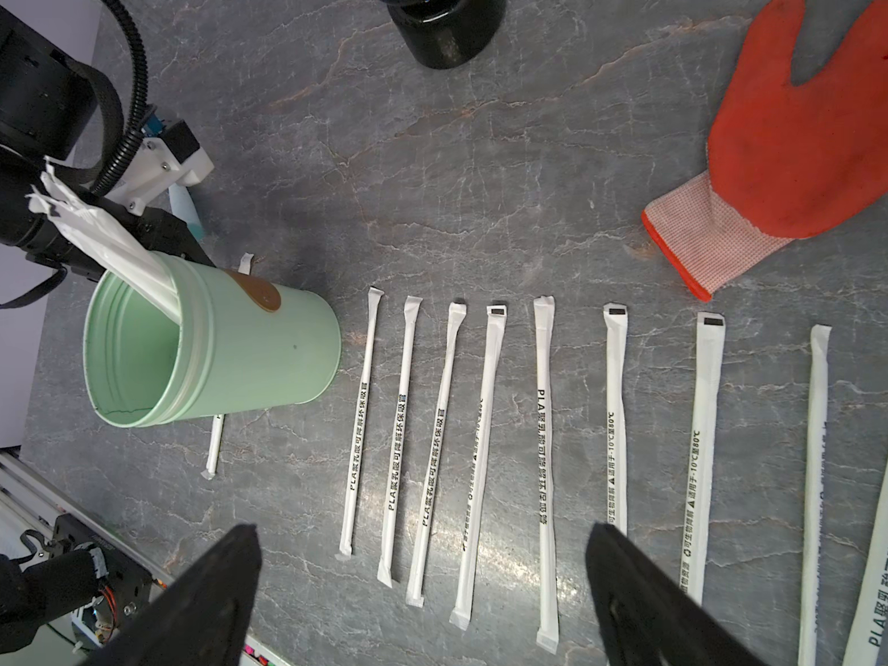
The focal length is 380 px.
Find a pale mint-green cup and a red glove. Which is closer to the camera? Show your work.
Pale mint-green cup: at (243, 357), depth ≈ 26.3 cm
Red glove: at (812, 148), depth ≈ 22.3 cm
Comparison: 22.3 < 26.3
Closer to the camera: red glove
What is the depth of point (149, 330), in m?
0.291
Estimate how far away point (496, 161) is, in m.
0.314
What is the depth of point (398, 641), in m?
0.319
